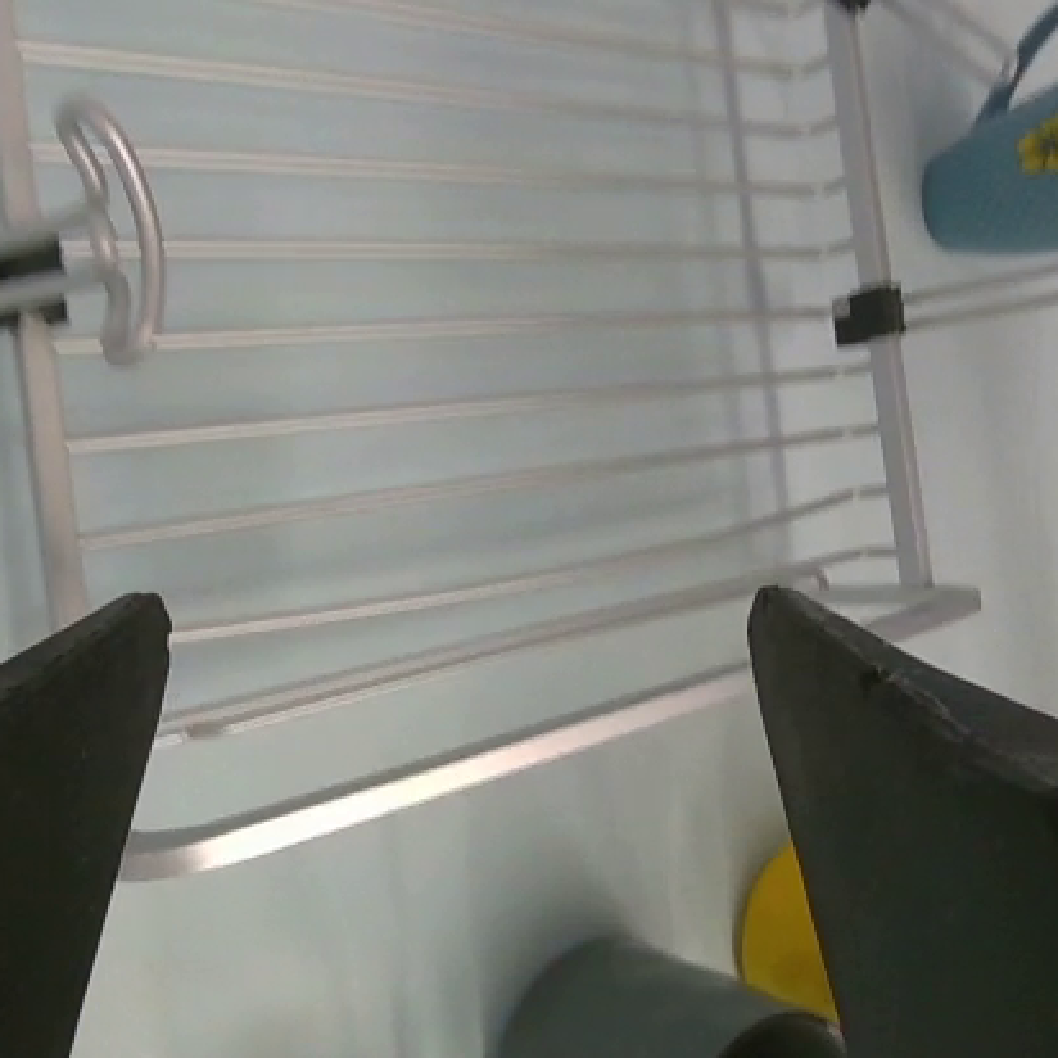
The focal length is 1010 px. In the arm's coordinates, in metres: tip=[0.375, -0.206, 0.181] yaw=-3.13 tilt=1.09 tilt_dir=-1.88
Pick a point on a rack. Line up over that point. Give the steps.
Rack: at (468, 353)
Where the gripper would land: (166, 618)
Gap right in the image ≈ 0.101 m
Gap up in the image ≈ 0.091 m
Image right, in the arm's axes = (cos(yaw), sin(yaw)) = (cos(-3.13), sin(-3.13)) = (-1.000, -0.012)
Image up, in the arm's axes = (-sin(yaw), cos(yaw)) = (0.012, -1.000)
Move = gap right * image right + gap up * image up = 0.101 * (-1.000, -0.012) + 0.091 * (0.012, -1.000) = (-0.100, -0.092) m
Goal = tip + move = (0.375, -0.206) + (-0.100, -0.092) = (0.275, -0.298) m
Length of the move = sqrt((-0.100)^2 + (-0.092)^2) = 0.136 m
Lined up already (within 0.02 m)? 0.136 >= 0.02, so no
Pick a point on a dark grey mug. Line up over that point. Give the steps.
Dark grey mug: at (622, 1025)
Where the gripper would land: (166, 618)
Gap right in the image ≈ 0.133 m
Gap up in the image ≈ -0.128 m
Image right, in the arm's axes = (cos(yaw), sin(yaw)) = (cos(-3.13), sin(-3.13)) = (-1.000, -0.012)
Image up, in the arm's axes = (-sin(yaw), cos(yaw)) = (0.012, -1.000)
Move = gap right * image right + gap up * image up = 0.133 * (-1.000, -0.012) + (-0.128) * (0.012, -1.000) = (-0.135, 0.126) m
Goal = tip + move = (0.375, -0.206) + (-0.135, 0.126) = (0.240, -0.080) m
Length of the move = sqrt((-0.135)^2 + 0.126^2) = 0.185 m
Lined up already (within 0.02 m)? 0.185 >= 0.02, so no
